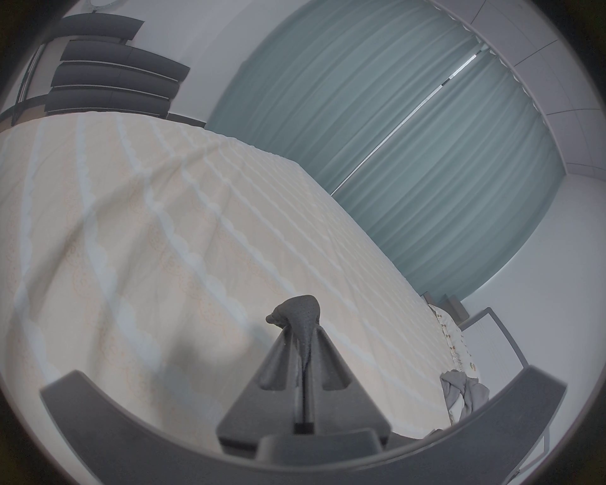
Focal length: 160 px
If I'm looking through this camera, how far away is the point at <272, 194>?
Approximately 37.3 cm
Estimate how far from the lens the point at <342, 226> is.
Approximately 64.8 cm
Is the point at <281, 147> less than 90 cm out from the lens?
No
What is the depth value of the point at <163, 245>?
Approximately 12.0 cm
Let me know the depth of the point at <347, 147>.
Approximately 113.8 cm
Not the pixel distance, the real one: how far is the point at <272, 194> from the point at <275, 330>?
Approximately 30.4 cm
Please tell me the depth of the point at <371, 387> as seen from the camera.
Approximately 16.5 cm
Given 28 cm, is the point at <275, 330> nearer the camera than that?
Yes
